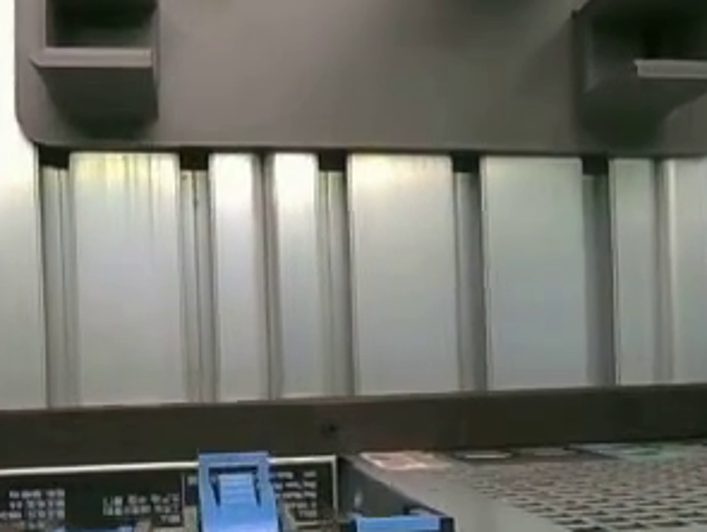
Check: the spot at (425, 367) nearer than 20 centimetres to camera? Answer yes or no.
no
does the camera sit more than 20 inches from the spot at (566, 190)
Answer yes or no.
no
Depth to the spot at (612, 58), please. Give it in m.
0.28
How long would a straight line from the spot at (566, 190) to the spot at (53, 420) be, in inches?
6
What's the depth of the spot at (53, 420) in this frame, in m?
0.24
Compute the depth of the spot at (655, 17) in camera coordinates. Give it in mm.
279
